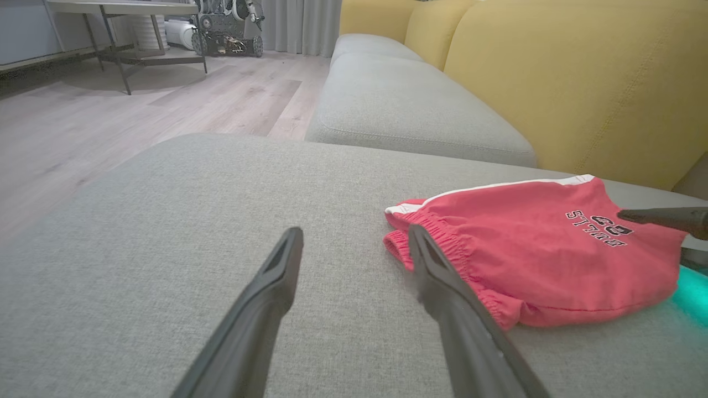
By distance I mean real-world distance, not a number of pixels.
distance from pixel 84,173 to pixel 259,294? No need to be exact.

Pixel 84,173 and pixel 259,294 sit about 1236 mm from each other.

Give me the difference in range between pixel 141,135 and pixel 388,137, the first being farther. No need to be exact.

The additional distance from the camera to pixel 141,135, beyond pixel 388,137, is 563 mm.

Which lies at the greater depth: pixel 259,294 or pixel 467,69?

Between pixel 259,294 and pixel 467,69, the object deeper in the scene is pixel 467,69.

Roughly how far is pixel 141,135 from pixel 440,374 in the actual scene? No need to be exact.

The 3D distance between pixel 141,135 and pixel 440,374 comes to 1459 mm.

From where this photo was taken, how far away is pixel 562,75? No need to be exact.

The range from the camera to pixel 562,75 is 633 mm.

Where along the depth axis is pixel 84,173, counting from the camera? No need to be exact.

Along the camera's viewing axis, pixel 84,173 is 897 mm out.

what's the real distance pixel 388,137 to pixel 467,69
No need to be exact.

From pixel 388,137 to pixel 467,69 it is 825 mm.

